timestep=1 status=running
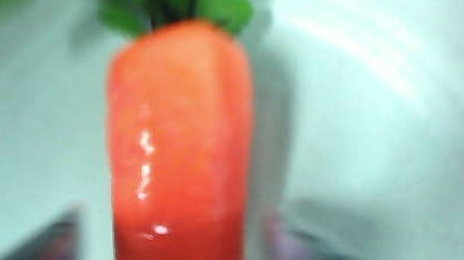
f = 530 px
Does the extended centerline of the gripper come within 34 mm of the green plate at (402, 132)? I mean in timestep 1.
No
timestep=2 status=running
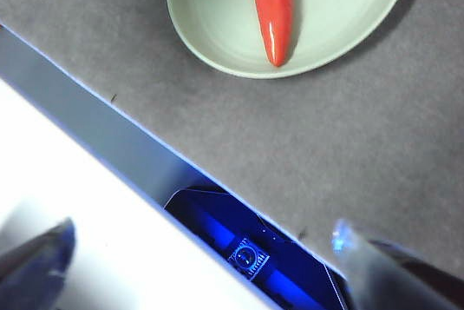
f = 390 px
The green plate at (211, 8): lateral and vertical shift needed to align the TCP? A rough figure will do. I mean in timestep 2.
4 mm right / 68 mm up
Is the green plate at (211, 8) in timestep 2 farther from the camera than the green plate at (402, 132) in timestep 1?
Yes
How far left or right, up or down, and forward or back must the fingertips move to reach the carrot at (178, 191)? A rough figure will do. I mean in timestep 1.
1 mm right / 14 mm up / 10 mm back
